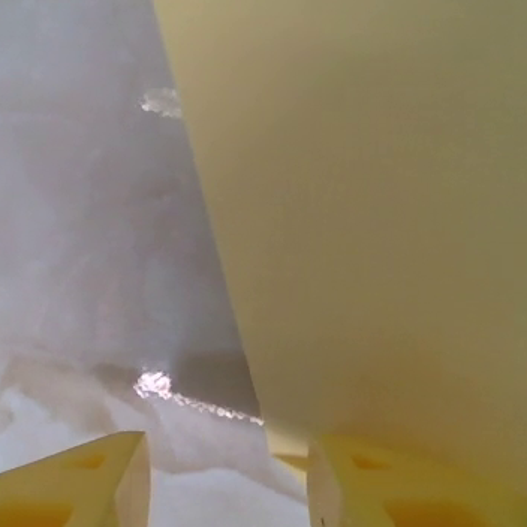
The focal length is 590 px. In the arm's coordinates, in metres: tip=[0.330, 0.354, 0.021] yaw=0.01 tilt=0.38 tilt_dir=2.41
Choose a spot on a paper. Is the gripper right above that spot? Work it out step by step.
Paper: at (436, 141)
Where the gripper would land: (248, 425)
Error right in the image ≈ 0.027 m
Error up in the image ≈ 0.050 m
Image right, in the arm's axes = (cos(yaw), sin(yaw)) = (cos(0.01), sin(0.01)) = (1.000, 0.010)
Image up, in the arm's axes = (-sin(yaw), cos(yaw)) = (-0.010, 1.000)
Move = error right × image right + error up × image up = 0.027 × (1.000, 0.010) + 0.050 × (-0.010, 1.000) = (0.026, 0.050) m
Target = tip + move = (0.330, 0.354) + (0.026, 0.050) = (0.356, 0.404) m
Length of the move = √(0.026² + 0.050²) = 0.056 m
Lined up (within 0.02 m)? 0.056 ≥ 0.02, so no
